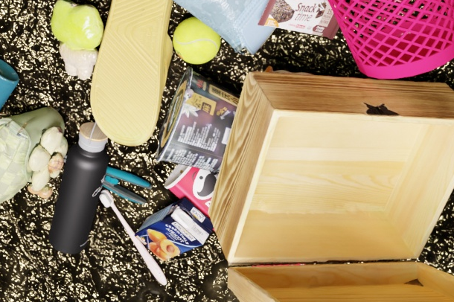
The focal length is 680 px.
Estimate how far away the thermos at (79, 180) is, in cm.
100.9
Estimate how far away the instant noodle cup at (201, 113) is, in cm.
93.2
